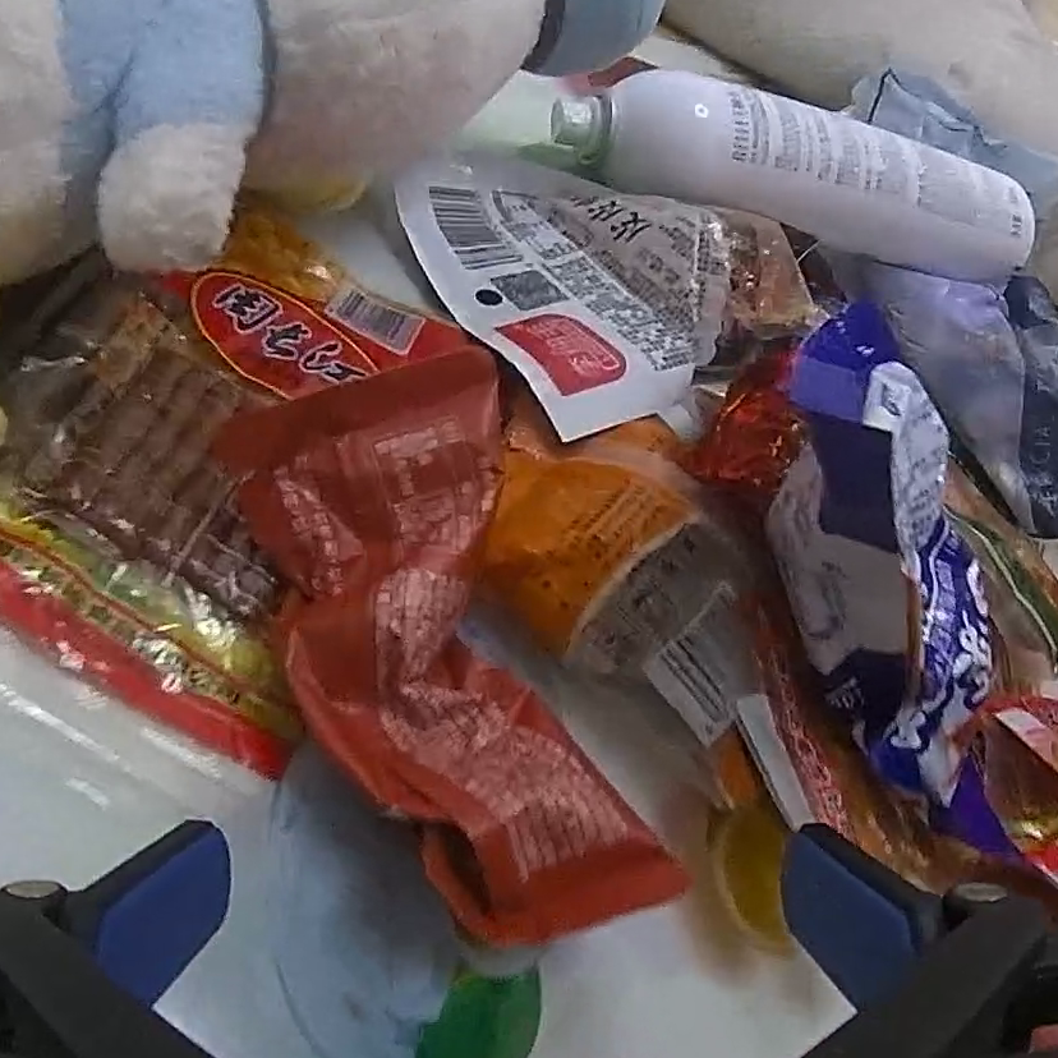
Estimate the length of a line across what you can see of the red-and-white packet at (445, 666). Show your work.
Actual span ≈ 11.4 cm
Endpoints: (340, 386), (547, 938)
Span in pixels = √((547 − 340)² + (938 − 386)²) = 590 px
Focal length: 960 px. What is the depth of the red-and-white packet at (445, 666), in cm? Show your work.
Distance from the camera = focal length × actual span / span in pixels = 960 × 11.4 / 590 = 18.5 cm
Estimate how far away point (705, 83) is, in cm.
30.2
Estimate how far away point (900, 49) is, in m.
0.431
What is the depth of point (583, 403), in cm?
23.7
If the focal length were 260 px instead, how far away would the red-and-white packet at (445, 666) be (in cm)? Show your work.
Distance from the camera = focal length × actual span / span in pixels = 260 × 11.4 / 590 = 5.0 cm
